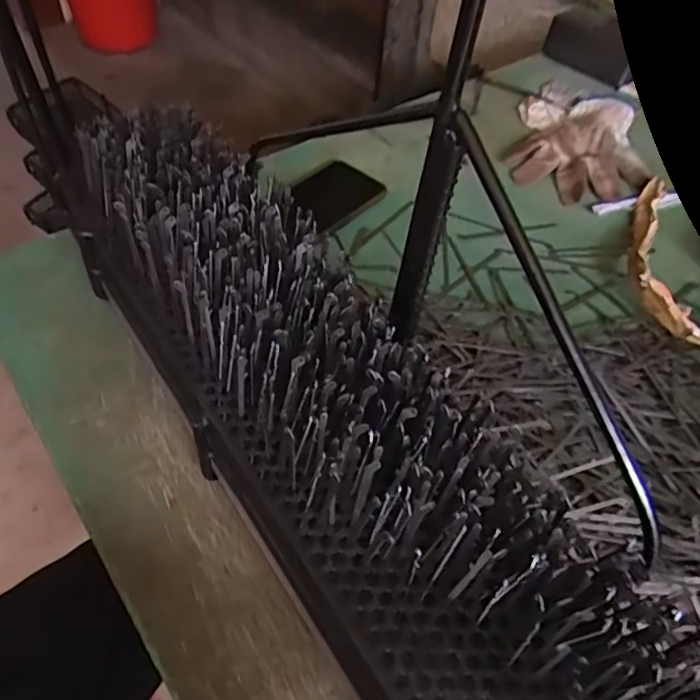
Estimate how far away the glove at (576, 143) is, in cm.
68.5
